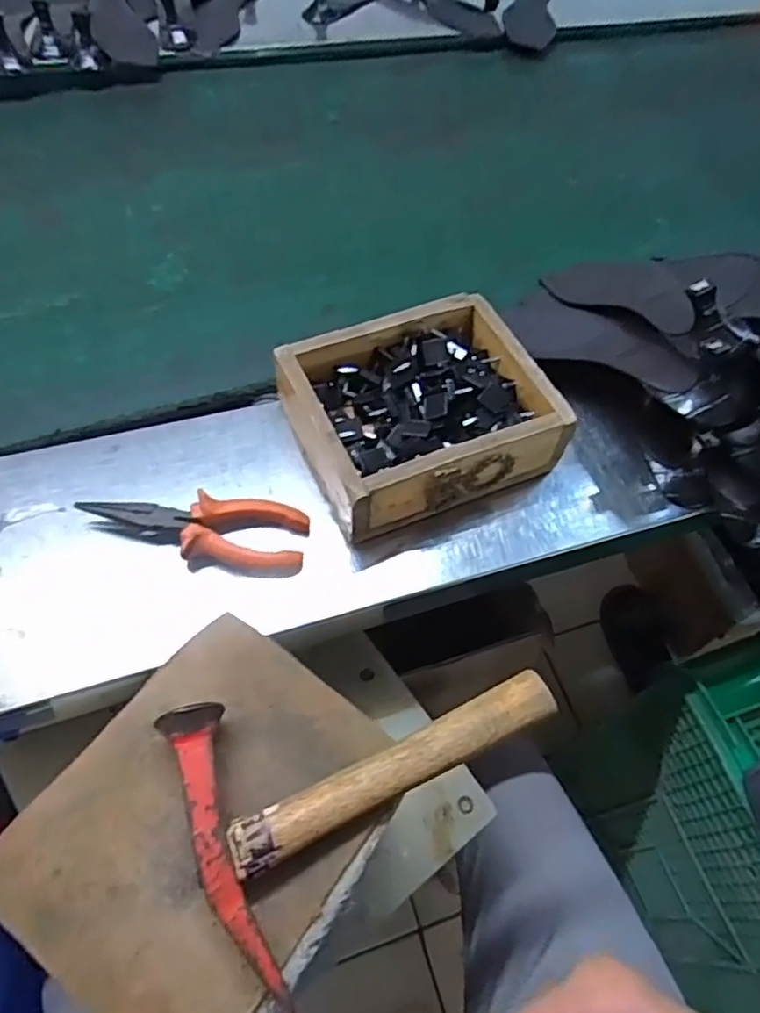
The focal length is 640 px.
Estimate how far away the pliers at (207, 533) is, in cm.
45.0
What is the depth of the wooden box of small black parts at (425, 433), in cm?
49.8
